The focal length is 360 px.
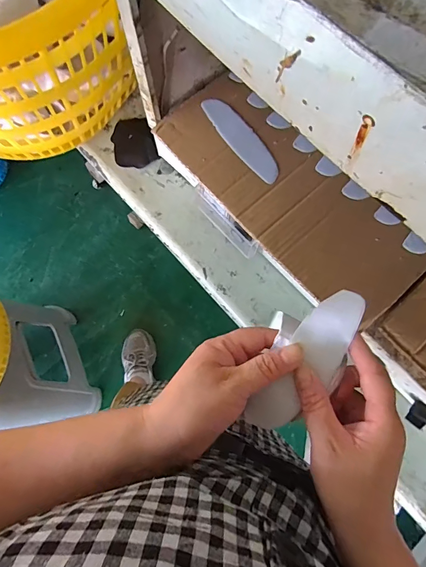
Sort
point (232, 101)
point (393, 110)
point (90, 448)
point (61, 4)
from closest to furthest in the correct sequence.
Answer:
point (393, 110) < point (90, 448) < point (61, 4) < point (232, 101)

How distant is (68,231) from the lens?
1.36 m

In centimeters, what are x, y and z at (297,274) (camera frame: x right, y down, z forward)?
(10.7, -1.2, 45.3)

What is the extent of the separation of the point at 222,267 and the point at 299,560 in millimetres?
403

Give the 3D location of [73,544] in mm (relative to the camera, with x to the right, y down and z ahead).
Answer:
(-64, 120, 164)

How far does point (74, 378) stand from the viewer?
3.364ft

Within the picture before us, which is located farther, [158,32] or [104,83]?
[104,83]

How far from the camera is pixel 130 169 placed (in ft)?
1.94

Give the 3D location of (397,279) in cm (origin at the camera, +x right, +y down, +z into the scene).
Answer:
(23.3, -0.5, 45.3)

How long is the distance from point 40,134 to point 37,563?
20.41 inches

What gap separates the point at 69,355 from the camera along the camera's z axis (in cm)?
107.0

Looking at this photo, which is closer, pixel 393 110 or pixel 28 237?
pixel 393 110

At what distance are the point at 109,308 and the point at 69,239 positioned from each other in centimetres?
32.0

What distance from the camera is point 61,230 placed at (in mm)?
1365

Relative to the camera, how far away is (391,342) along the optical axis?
0.44 m

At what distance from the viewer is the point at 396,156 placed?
21.5cm

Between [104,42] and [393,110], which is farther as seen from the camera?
[104,42]

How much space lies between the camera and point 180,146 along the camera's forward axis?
19.11 inches

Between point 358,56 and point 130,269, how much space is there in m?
1.17

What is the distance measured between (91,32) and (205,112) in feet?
0.55

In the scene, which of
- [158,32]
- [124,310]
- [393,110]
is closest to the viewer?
[393,110]

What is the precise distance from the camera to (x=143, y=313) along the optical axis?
4.199ft

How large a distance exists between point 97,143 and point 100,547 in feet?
1.91
